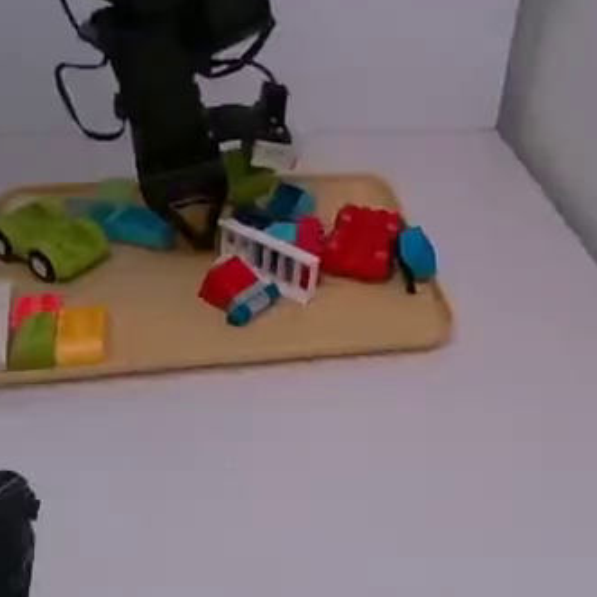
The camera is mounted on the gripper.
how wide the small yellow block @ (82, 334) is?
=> 3.3cm
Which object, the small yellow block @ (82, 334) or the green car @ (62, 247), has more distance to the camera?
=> the green car
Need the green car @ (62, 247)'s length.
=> 9.3cm
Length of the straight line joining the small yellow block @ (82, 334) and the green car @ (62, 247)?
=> 10.9cm
